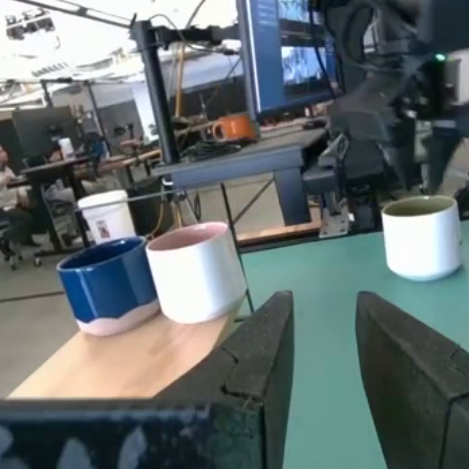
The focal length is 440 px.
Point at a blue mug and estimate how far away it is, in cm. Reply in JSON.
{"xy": [107, 276], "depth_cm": 48.4}
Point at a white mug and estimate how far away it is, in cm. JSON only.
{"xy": [421, 263], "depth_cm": 55.6}
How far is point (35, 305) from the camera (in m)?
3.408
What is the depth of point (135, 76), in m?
5.014
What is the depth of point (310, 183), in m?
1.185
